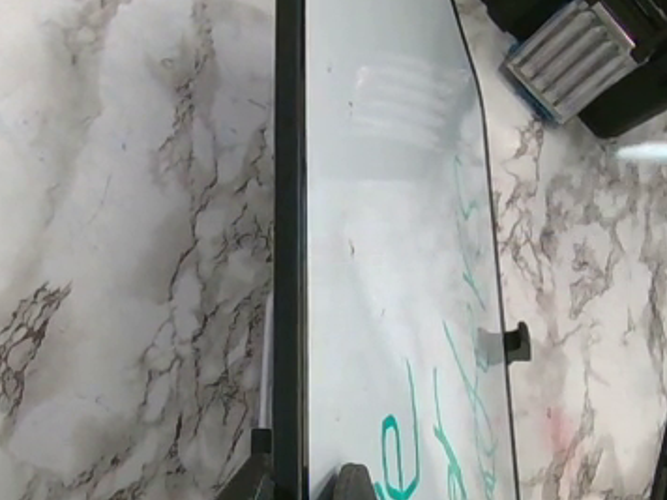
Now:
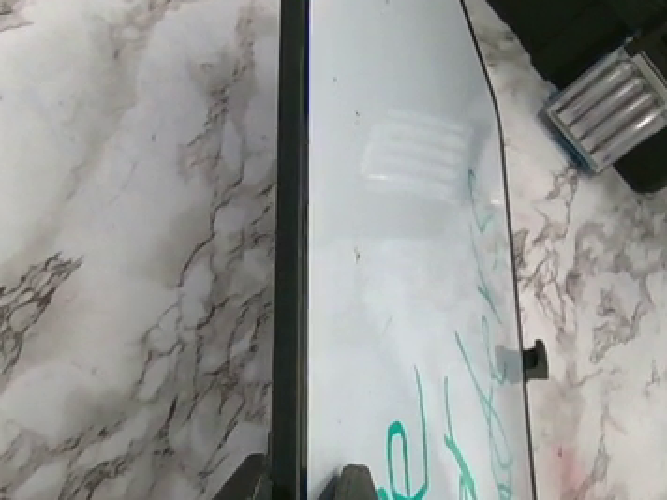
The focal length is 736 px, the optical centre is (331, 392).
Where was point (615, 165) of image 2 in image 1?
[579, 115]
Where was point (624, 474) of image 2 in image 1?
[610, 425]
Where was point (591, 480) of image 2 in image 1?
[579, 436]
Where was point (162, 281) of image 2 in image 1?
[151, 298]
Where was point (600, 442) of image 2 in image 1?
[585, 397]
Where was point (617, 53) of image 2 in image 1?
[576, 2]
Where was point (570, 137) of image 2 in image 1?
[533, 90]
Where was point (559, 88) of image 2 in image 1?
[519, 41]
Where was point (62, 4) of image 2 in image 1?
[11, 12]
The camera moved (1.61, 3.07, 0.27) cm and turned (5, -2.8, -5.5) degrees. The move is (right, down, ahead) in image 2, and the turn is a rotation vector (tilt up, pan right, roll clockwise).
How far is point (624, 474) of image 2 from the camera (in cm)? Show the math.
In image 1: (610, 425)
Lens distortion: small
Without the rotation = (610, 425) rotated by (-5, 2.8, 5.5) degrees = (647, 520)
Shift in y = 520 − 474 = 46 px
Pixels from centre = 520 − 392 = 128 px
Depth = (focal length × move down − pixels from centre × move ahead) ÷ shift = (736 × 3.07 − 128 × 0.27) ÷ 46 = (2259.52 − 34.56) ÷ 46 = 2224.96 ÷ 46 = 48.4 cm
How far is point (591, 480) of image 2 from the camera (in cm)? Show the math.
In image 1: (579, 436)
Lens distortion: small
Without the rotation = (579, 436) rotated by (-5, 2.8, 5.5) degrees = (614, 528)
Shift in y = 528 − 480 = 48 px
Pixels from centre = 528 − 392 = 136 px
Depth = (focal length × move down − pixels from centre × move ahead) ÷ shift = (736 × 3.07 − 136 × 0.27) ÷ 48 = (2259.52 − 36.72) ÷ 48 = 2222.8 ÷ 48 = 46.3 cm
